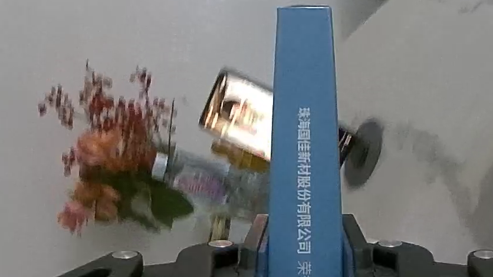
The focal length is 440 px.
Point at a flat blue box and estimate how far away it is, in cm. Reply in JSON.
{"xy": [303, 185], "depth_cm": 12.3}
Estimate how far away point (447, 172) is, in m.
0.36
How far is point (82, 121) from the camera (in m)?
0.65
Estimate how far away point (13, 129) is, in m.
0.64
